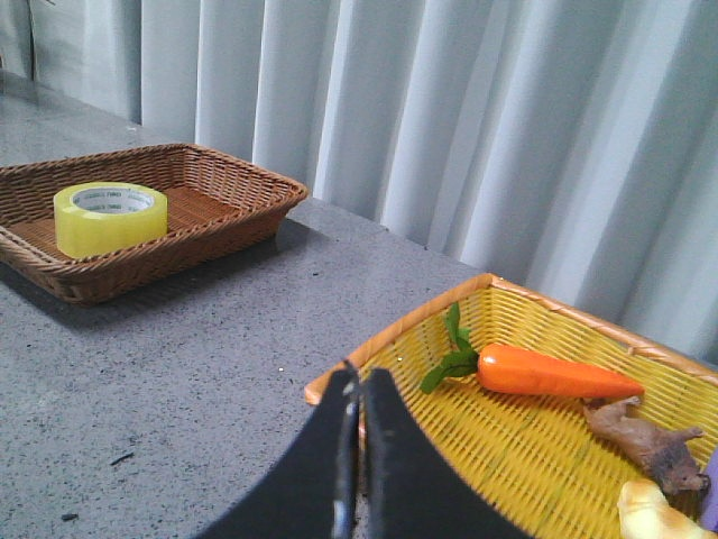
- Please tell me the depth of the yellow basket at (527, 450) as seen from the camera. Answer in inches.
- The depth is 16.9 in.
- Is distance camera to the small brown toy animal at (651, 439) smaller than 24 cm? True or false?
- False.
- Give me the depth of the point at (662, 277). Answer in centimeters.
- Maybe 68.0 cm.
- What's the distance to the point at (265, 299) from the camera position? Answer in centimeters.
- Estimated at 57.7 cm.
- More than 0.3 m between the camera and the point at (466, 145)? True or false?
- True.
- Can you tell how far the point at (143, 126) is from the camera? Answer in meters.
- I'd say 1.068 m.
